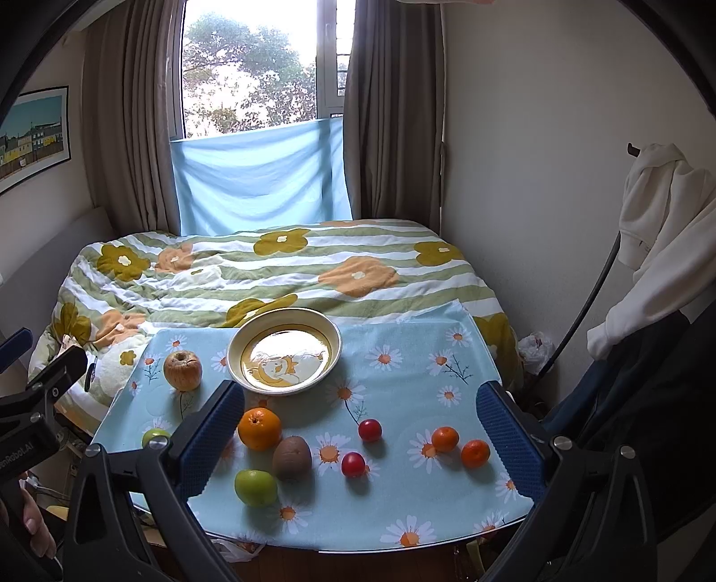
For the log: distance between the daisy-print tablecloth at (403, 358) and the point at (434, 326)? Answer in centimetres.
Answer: My estimate is 10.7 centimetres.
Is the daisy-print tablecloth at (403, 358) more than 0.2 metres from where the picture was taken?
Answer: Yes.
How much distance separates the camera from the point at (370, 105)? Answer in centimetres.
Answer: Around 120.0 centimetres.
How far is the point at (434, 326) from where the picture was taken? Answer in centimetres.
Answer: That's 52.6 centimetres.
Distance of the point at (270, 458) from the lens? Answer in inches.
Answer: Looks like 12.4 inches.
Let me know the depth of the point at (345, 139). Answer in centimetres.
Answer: About 129.8 centimetres from the camera.
